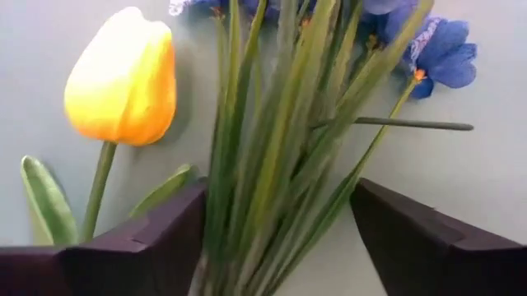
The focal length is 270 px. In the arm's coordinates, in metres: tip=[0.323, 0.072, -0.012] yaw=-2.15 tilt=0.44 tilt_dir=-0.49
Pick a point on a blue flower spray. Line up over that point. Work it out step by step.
Blue flower spray: pixel (445, 53)
Spot straight below the gripper: (288, 190)
Offset right in the picture ≈ 0.052 m
Offset up in the picture ≈ 0.048 m
Picture right, in the arm's axes = (cos(yaw), sin(yaw)) = (cos(-2.15), sin(-2.15)) = (-0.547, -0.837)
Picture up, in the arm's axes = (-sin(yaw), cos(yaw)) = (0.837, -0.547)
Move = offset right × picture right + offset up × picture up = 0.052 × (-0.547, -0.837) + 0.048 × (0.837, -0.547) = (0.012, -0.070) m
Target = tip + move = (0.323, 0.072) + (0.012, -0.070) = (0.335, 0.002) m
Distance to move = √(0.012² + (-0.070)²) = 0.071 m
Lined up already (within 0.02 m)? 0.071 ≥ 0.02, so no
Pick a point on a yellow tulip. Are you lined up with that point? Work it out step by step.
Yellow tulip: pixel (123, 78)
Spot straight below the gripper: (288, 190)
Offset right in the picture ≈ -0.052 m
Offset up in the picture ≈ 0.036 m
Picture right, in the arm's axes = (cos(yaw), sin(yaw)) = (cos(-2.15), sin(-2.15)) = (-0.547, -0.837)
Picture up, in the arm's axes = (-sin(yaw), cos(yaw)) = (0.837, -0.547)
Move = offset right × picture right + offset up × picture up = -0.052 × (-0.547, -0.837) + 0.036 × (0.837, -0.547) = (0.059, 0.024) m
Target = tip + move = (0.323, 0.072) + (0.059, 0.024) = (0.382, 0.096) m
Distance to move = √(0.059² + 0.024²) = 0.064 m
Lined up (within 0.02 m)? 0.064 ≥ 0.02, so no
